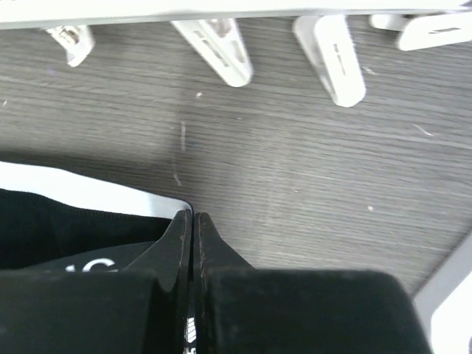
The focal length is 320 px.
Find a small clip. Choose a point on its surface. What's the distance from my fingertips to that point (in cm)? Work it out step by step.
Where the fingertips would meet: at (191, 219), depth ≈ 14.9 cm
Small clip: at (322, 32), depth ≈ 14.8 cm
Ahead = object depth - fingertip depth = 14.8 - 14.9 = -0.1 cm
Right of the fingertips ≈ 6.1 cm
Down from the fingertips ≈ -8.7 cm
Total distance = sqrt(ahead^2 + right^2 + down^2) = sqrt((-0.1)^2 + 6.1^2 + (-8.7)^2) = 10.6 cm
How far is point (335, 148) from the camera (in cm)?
18.6
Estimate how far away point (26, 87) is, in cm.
18.2
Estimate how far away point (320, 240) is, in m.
0.199
